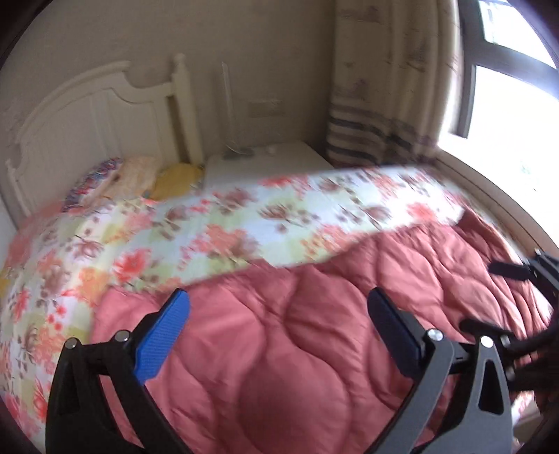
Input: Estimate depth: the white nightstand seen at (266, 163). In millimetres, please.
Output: approx. 886 mm
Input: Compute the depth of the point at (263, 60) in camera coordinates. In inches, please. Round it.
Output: approx. 31 in
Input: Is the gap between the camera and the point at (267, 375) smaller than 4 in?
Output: nope
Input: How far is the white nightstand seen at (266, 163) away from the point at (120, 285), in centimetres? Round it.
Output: approx. 75 cm
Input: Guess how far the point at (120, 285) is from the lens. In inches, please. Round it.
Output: approx. 10 in
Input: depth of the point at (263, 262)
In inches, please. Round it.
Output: approx. 11 in
